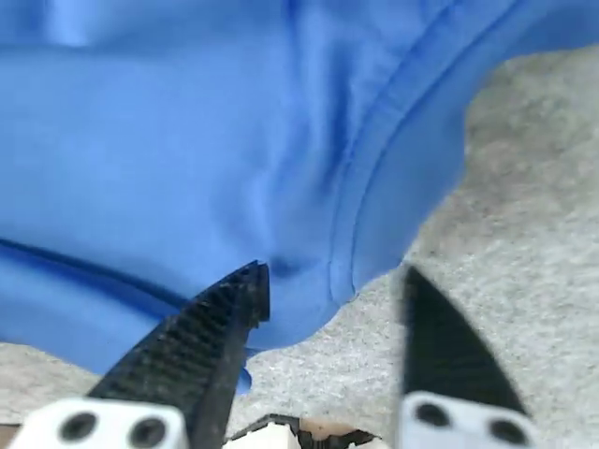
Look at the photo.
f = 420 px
**What depth would a depth sensor at the camera report for the spot at 164,50?**
9.6 cm

**Order the spot at 237,138 and the spot at 452,420 by distance to the camera: which is closest?**
The spot at 452,420

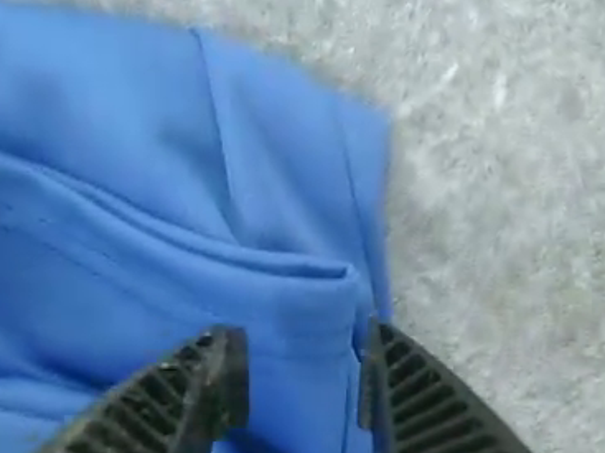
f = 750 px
**What depth would a depth sensor at the camera report for the spot at 450,305?**
18.2 cm

**Order the spot at 112,434 and the spot at 455,42 by distance to the camera: which is closest?**
The spot at 112,434

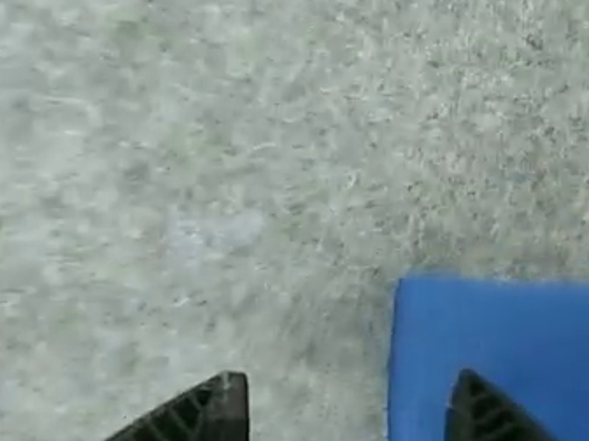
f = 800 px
**What depth would a depth sensor at the camera report for the spot at 283,380?**
16.6 cm

